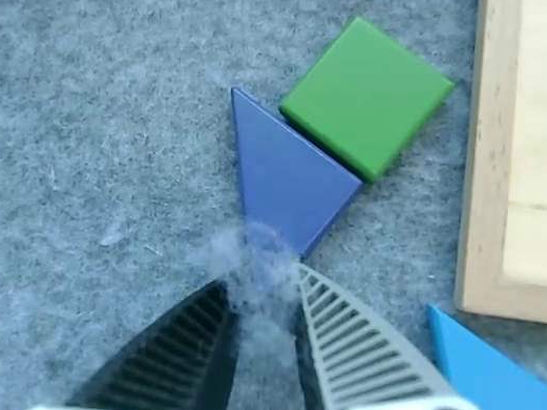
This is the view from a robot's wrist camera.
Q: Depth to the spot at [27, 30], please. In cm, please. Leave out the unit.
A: 15.4
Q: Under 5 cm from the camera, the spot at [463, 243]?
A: no
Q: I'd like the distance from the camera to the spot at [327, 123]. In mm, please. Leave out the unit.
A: 130
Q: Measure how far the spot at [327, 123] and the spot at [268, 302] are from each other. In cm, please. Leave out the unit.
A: 5.1
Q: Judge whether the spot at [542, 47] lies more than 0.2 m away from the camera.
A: no
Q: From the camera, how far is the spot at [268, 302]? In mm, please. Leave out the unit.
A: 116
